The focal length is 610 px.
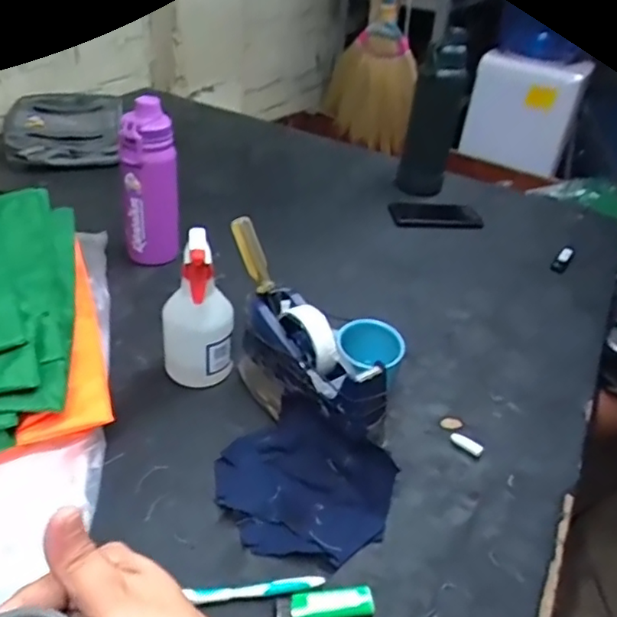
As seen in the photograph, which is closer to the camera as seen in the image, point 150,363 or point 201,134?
point 150,363

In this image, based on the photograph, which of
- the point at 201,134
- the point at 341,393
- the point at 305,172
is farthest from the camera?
the point at 201,134

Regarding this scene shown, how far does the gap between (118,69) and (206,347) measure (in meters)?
1.079

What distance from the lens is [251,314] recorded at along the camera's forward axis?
671 millimetres

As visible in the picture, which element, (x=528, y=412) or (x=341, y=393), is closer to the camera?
(x=341, y=393)

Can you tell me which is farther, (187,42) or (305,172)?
(187,42)

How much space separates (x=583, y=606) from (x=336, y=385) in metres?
1.100

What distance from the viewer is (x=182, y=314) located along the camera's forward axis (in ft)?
2.215

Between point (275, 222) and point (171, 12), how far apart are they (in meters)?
0.785

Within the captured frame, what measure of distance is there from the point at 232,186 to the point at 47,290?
1.562 feet

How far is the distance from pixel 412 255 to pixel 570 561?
96.7 cm

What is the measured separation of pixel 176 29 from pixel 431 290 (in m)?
1.070

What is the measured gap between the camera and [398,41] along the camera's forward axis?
6.140ft

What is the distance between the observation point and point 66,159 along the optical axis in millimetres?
1131

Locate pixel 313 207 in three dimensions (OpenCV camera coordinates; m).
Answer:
(0.010, -0.184, 1.105)

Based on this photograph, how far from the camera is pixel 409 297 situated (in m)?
0.900

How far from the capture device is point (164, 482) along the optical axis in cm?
59.6

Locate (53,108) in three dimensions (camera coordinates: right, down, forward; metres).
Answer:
(-0.538, -0.421, 1.285)

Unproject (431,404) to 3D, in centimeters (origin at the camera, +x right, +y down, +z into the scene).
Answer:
(14.8, 11.5, 72.7)

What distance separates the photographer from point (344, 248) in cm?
104.6

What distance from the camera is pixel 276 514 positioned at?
0.570 metres

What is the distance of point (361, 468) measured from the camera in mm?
581

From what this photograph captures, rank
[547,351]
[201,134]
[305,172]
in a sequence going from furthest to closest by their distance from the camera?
[201,134] → [305,172] → [547,351]
